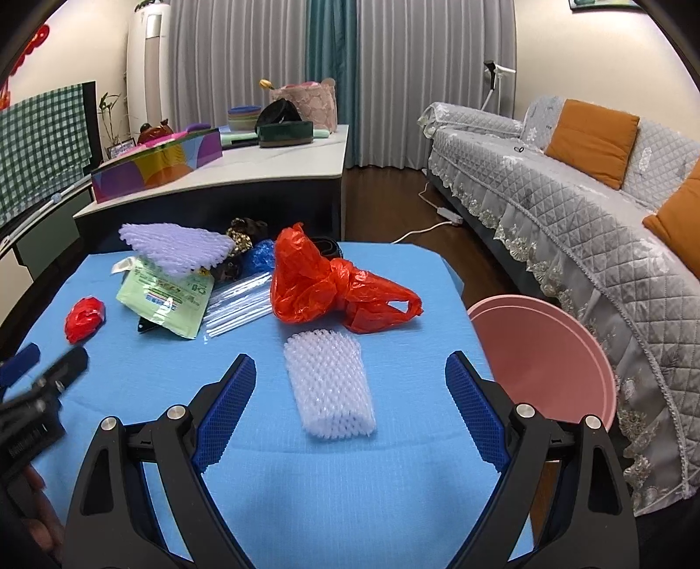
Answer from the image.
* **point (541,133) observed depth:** 114.8 centimeters
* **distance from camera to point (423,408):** 18.8 centimeters
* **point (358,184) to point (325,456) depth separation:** 151.9 centimeters
